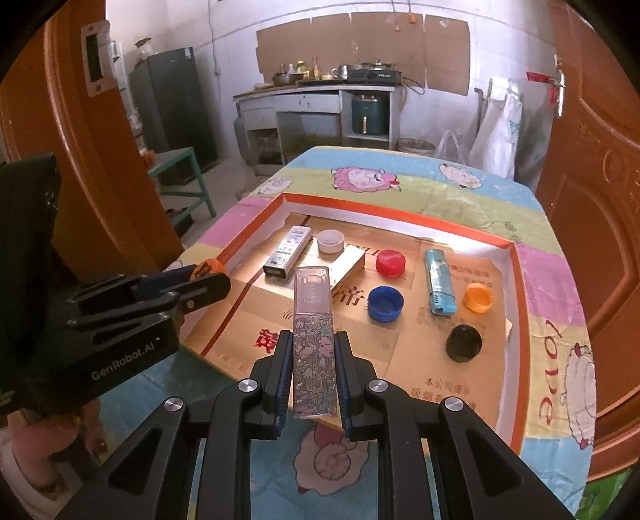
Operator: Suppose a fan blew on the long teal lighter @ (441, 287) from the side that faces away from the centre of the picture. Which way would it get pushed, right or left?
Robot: left
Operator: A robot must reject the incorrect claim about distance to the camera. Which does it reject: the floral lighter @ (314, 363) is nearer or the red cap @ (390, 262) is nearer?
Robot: the red cap is nearer
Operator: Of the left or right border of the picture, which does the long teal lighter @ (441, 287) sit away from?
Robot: left
